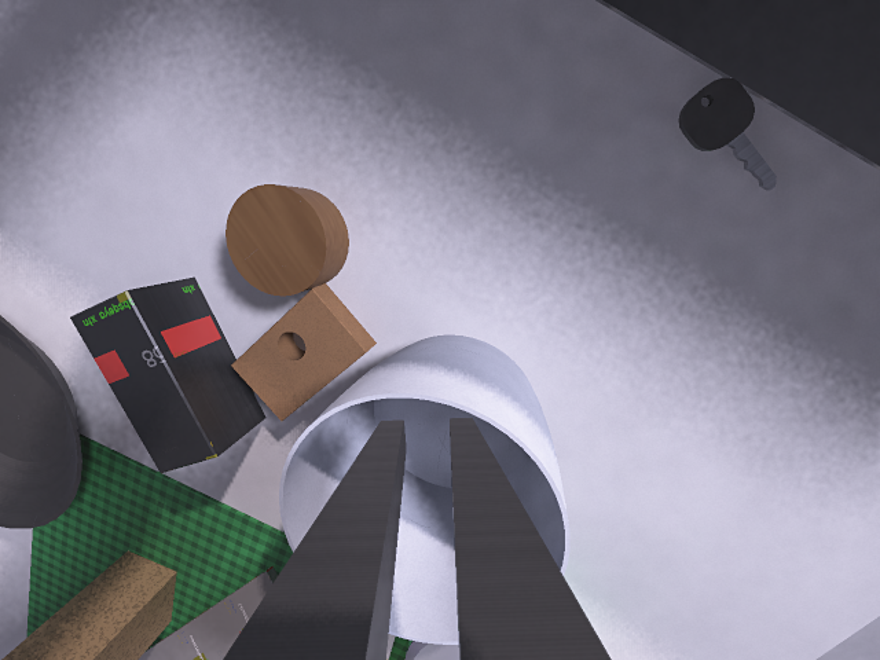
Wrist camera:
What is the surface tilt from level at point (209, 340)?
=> 90°
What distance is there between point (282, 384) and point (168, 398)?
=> 49mm
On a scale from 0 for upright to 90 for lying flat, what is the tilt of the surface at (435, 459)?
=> 90°
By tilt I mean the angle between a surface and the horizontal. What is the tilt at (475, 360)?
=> 86°
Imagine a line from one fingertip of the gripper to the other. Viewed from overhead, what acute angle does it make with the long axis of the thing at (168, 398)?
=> 71°
